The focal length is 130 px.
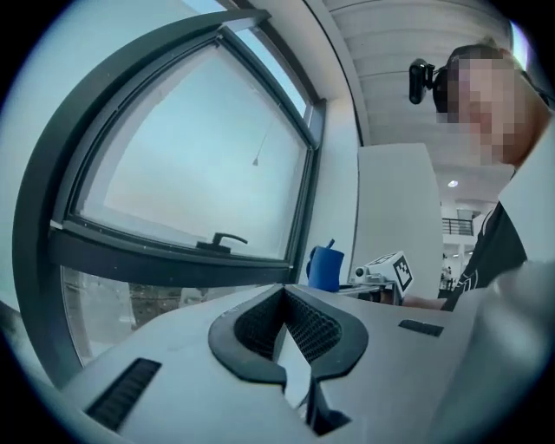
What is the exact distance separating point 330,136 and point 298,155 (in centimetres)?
35.7

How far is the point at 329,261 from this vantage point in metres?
0.17

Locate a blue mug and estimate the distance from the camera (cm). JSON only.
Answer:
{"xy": [327, 268], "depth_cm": 16.2}

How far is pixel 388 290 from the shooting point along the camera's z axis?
0.497 ft

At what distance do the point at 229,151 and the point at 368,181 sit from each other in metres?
0.76

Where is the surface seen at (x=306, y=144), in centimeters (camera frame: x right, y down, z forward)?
(17.9, -51.8, 79.9)

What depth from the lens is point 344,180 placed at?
72.5 centimetres

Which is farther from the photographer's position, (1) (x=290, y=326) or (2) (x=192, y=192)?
(2) (x=192, y=192)

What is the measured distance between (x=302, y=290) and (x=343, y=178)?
2.636 feet

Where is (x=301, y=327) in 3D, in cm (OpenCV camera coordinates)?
(1.5, 7.7, 7.9)

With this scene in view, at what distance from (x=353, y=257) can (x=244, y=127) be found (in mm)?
785

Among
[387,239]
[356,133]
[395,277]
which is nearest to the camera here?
[395,277]

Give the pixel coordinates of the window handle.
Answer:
(217, 244)

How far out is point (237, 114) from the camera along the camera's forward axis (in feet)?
1.33

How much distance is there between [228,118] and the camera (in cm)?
38.3

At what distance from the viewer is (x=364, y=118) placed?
1171mm

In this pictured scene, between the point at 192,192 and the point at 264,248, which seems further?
the point at 264,248

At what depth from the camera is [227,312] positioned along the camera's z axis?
62mm

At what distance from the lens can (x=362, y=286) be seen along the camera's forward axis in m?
0.18
